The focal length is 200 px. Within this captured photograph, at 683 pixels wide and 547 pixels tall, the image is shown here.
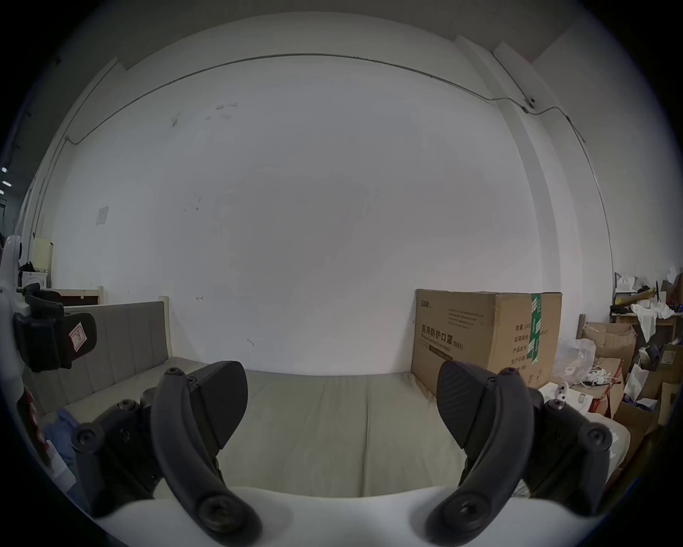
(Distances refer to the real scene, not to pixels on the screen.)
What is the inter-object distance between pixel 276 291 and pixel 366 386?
672 mm

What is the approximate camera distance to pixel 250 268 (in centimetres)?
102.3

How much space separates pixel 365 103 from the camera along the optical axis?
3.758ft

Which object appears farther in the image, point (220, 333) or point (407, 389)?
point (220, 333)

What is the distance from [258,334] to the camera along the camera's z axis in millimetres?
1006

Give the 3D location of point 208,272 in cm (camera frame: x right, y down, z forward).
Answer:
(-75.5, -0.9, 99.5)

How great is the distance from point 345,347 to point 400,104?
178.6 cm

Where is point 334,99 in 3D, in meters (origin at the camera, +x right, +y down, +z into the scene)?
(-0.053, -1.282, 1.126)

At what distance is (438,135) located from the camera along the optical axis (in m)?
1.183

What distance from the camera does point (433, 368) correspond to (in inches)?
32.86

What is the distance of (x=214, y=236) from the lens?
100.8cm

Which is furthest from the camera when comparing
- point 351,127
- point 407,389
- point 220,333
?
point 351,127

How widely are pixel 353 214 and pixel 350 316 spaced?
563 millimetres

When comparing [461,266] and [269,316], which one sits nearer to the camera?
[269,316]

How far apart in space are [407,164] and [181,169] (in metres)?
1.555

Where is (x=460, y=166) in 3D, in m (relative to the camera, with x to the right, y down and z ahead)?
(0.879, -0.787, 1.185)

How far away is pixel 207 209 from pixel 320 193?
0.699 m

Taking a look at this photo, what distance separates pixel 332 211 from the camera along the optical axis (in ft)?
3.555

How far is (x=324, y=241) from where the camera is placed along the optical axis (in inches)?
42.19

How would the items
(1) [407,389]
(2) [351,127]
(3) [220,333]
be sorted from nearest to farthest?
(1) [407,389]
(3) [220,333]
(2) [351,127]

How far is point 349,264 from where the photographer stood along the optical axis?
3.538 ft

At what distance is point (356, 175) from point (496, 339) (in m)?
1.082

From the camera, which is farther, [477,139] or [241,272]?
[477,139]
